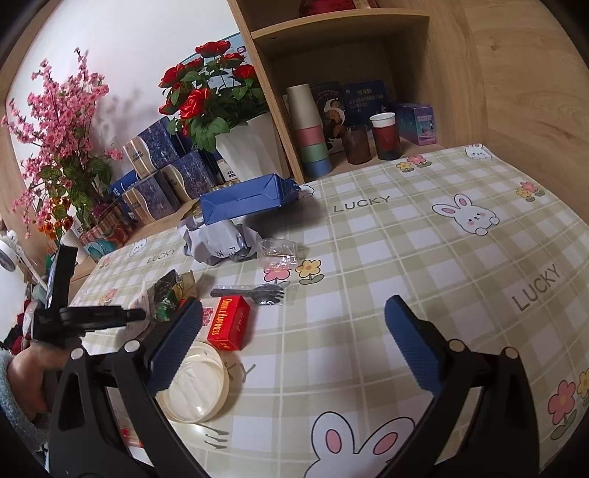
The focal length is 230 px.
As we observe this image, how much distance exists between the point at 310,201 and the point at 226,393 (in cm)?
32.9

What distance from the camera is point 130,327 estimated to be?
0.244 meters

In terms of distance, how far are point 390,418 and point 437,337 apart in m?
0.100

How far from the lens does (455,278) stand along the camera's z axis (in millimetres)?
184

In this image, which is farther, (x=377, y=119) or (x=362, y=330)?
(x=377, y=119)

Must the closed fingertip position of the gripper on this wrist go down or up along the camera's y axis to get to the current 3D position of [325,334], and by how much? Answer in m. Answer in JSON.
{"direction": "down", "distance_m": 0.053}

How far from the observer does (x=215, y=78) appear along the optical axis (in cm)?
47.5

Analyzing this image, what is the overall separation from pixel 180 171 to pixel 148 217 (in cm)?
24.4

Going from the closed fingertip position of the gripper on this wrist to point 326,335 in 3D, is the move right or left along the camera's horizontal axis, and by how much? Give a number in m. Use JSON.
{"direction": "right", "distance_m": 0.028}

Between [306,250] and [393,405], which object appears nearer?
[393,405]

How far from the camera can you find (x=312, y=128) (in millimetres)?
482

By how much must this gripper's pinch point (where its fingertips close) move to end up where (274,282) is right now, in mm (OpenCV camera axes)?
(-26, 19, 136)

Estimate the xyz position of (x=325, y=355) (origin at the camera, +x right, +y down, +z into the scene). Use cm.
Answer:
(2.6, 10.2, 17.3)

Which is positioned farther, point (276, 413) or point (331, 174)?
point (331, 174)

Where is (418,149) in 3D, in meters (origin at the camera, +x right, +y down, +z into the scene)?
(0.339, -0.238, 0.522)

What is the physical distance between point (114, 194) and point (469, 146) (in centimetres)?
134.8

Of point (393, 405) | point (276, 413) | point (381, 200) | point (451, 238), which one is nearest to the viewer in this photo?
point (393, 405)

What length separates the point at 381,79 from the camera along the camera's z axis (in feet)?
2.023

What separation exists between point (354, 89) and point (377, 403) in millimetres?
780

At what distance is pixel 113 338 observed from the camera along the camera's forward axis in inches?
10.11

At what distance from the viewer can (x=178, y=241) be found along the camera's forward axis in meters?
0.458

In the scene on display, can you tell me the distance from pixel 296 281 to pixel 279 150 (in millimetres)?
385

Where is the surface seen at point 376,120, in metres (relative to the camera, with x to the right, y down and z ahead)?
(0.193, -0.274, 0.462)

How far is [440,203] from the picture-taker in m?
0.282

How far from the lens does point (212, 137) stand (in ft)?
1.303

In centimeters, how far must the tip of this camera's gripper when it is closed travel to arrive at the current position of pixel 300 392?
9.2

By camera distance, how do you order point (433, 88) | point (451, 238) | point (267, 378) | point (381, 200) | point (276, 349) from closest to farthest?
point (267, 378)
point (276, 349)
point (451, 238)
point (381, 200)
point (433, 88)
